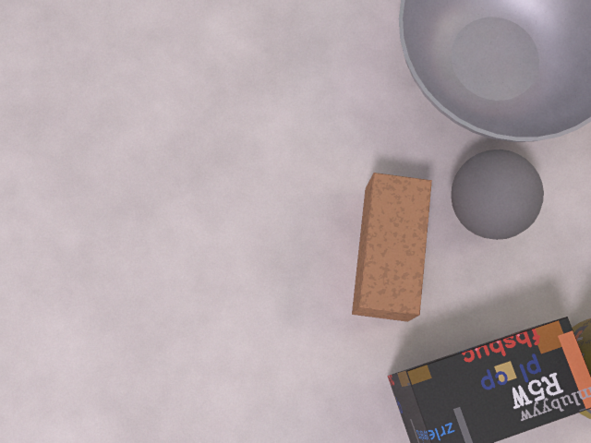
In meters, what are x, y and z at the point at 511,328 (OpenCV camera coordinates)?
(0.163, 0.080, 0.650)

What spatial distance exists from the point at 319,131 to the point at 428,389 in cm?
22.3

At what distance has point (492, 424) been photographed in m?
0.558

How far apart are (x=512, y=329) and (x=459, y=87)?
19.5cm

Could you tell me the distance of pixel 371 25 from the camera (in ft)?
2.289

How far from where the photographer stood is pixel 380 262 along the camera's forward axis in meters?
0.608

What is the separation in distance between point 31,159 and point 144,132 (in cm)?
8.7

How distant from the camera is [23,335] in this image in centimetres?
62.8

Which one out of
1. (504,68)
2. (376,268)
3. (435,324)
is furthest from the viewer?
(504,68)

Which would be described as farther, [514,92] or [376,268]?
[514,92]

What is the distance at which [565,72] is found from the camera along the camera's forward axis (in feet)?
2.248

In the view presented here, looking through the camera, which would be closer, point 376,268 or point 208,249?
point 376,268

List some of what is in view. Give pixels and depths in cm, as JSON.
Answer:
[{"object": "ball", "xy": [497, 194], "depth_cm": 60.5}]

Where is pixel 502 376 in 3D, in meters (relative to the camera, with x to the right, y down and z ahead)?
(0.136, 0.101, 0.565)

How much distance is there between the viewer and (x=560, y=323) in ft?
1.887

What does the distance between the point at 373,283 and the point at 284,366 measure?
0.308 feet

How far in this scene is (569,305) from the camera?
657 mm

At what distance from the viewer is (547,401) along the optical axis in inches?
22.17
